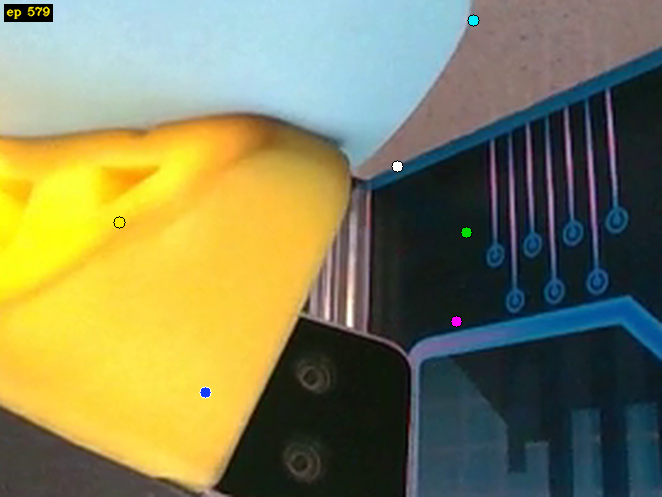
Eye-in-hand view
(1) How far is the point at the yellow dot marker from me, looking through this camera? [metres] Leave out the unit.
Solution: 0.080
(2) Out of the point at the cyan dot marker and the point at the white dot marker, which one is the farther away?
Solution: point at the white dot marker
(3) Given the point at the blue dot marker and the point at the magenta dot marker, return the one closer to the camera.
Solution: point at the blue dot marker
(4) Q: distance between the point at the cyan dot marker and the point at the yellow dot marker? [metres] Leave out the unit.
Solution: 0.543
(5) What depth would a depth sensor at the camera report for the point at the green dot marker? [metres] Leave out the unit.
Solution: 0.789
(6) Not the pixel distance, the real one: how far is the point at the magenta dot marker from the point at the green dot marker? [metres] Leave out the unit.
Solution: 0.072
